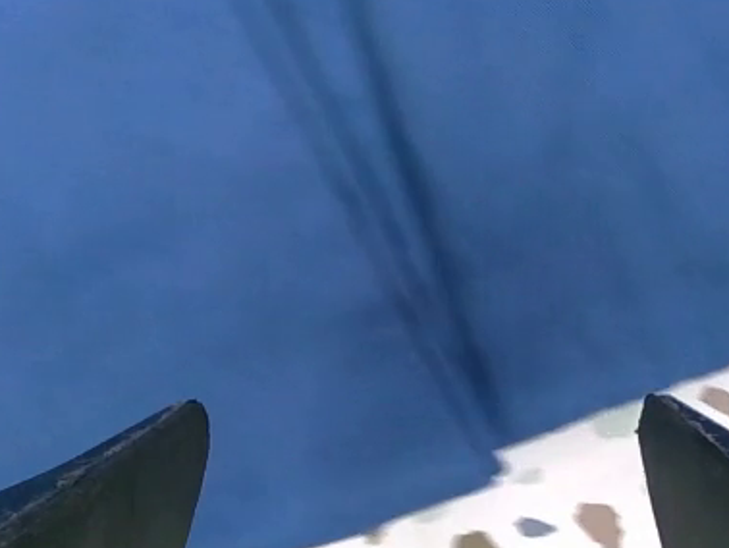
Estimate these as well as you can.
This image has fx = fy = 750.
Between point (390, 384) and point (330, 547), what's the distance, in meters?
Measured in 3D, the distance from point (390, 384) to point (330, 547) is 0.063 m.
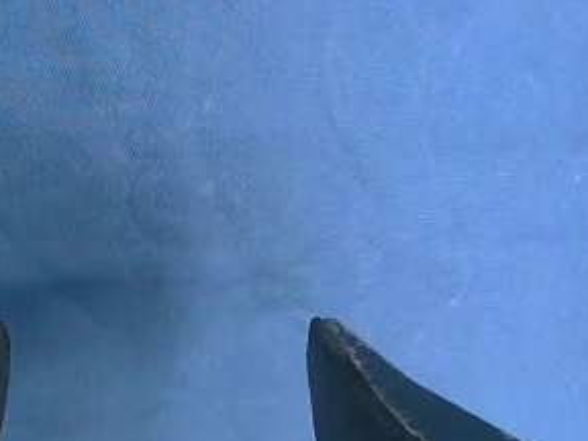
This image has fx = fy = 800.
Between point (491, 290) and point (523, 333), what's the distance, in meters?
Measured in 3D, the distance from point (491, 290) to point (523, 333) is 0.023 m.
